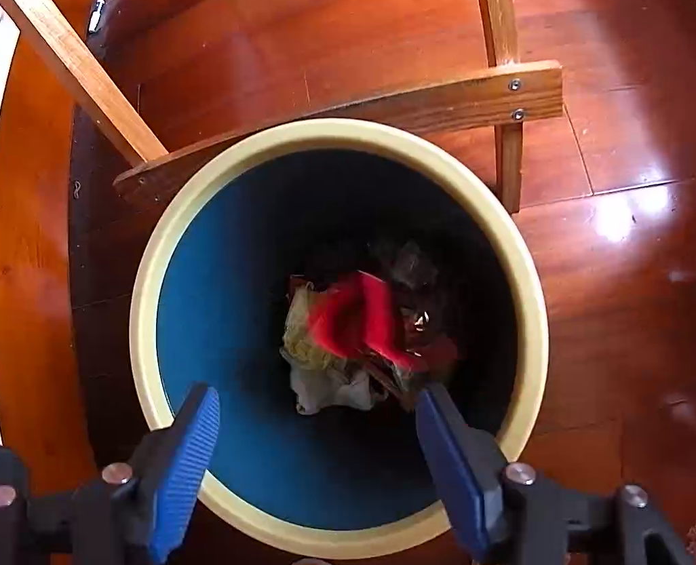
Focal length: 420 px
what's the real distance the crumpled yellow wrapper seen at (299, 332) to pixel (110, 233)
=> 41.6 cm
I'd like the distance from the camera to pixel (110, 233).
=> 57.0 cm
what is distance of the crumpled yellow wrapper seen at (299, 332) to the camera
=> 34.7 cm
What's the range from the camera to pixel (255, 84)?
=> 51.7 cm
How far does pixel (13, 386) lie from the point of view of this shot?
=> 30.3 cm
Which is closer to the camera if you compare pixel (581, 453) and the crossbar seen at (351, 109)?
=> the crossbar seen at (351, 109)
